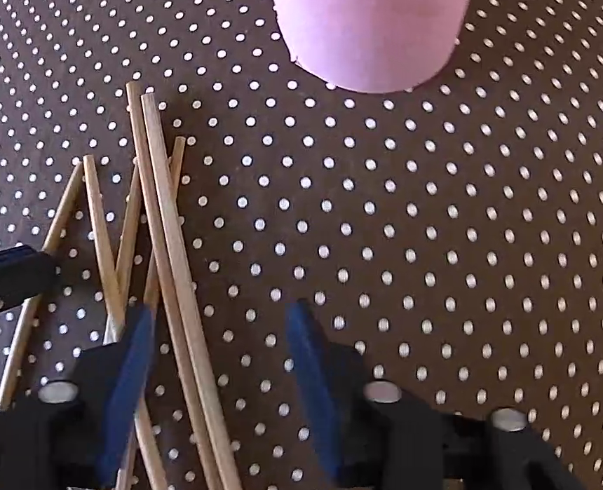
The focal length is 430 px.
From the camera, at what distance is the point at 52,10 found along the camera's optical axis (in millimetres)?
193

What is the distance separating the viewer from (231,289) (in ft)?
0.53

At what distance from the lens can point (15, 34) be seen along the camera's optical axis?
19.3 centimetres

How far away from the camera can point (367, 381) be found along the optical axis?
3.53 inches

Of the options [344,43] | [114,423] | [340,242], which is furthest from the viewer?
[340,242]

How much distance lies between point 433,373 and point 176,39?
18.2 cm

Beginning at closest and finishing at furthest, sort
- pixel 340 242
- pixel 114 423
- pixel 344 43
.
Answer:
pixel 114 423
pixel 344 43
pixel 340 242

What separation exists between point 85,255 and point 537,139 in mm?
199

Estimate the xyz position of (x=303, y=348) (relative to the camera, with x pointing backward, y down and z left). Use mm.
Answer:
(-103, 25, -1)

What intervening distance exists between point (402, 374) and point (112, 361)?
103 mm

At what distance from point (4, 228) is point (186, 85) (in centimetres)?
11.4

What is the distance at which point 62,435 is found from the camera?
0.215ft

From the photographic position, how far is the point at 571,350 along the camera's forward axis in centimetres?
14.6

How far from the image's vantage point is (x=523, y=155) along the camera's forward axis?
0.520 feet

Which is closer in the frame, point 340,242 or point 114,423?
point 114,423

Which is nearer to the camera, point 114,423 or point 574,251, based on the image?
point 114,423

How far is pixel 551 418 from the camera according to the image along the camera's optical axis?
5.60 inches

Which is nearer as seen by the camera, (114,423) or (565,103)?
(114,423)

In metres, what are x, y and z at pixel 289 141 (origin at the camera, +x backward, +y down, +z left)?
(-0.168, -0.040, 0.004)

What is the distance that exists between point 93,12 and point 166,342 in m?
0.18

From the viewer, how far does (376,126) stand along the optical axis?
0.542 feet

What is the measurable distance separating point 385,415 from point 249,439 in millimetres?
91

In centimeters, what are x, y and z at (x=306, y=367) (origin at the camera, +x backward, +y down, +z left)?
(-10.0, 2.9, -0.2)
